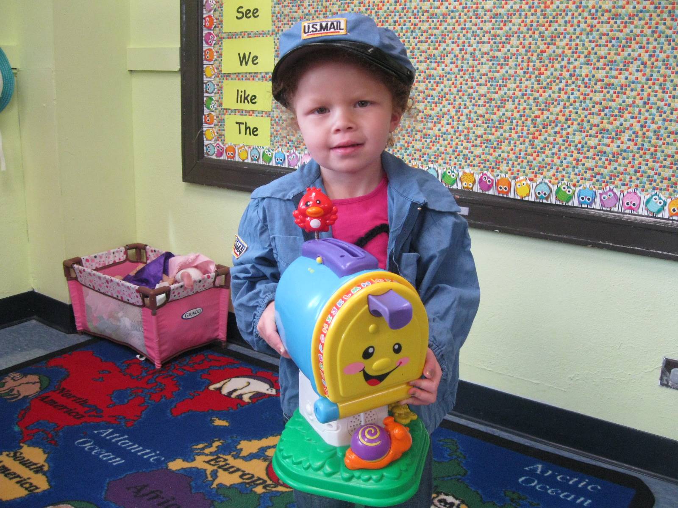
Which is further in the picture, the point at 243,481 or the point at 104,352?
the point at 104,352

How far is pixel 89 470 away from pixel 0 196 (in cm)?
119

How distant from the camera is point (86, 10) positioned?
2.12 meters

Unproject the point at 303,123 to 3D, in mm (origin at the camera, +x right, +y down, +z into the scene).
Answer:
(-50, -185, 887)

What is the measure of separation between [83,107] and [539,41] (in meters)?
1.54

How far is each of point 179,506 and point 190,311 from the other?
31.2 inches

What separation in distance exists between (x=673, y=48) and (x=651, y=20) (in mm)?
76

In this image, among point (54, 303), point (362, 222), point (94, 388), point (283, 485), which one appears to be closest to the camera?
point (362, 222)

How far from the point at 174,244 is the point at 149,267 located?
18 centimetres

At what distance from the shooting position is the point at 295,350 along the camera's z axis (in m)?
0.76

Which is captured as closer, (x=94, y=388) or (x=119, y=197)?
(x=94, y=388)

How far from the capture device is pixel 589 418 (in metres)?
1.62

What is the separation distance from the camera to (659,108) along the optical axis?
1372mm

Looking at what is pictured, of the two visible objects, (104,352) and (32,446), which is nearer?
(32,446)

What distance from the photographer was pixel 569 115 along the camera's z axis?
58.1 inches

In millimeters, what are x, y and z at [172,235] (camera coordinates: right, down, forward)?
(-627, -71, 2352)

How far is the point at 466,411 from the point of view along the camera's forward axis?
1800mm

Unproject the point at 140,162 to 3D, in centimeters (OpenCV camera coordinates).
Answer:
(-75, -35, 237)

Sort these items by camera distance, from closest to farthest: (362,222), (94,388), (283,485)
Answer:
(362,222)
(283,485)
(94,388)

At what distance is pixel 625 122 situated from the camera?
1.41 meters

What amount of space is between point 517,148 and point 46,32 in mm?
1570

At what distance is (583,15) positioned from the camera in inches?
55.6

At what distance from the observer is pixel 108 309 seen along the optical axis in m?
2.10
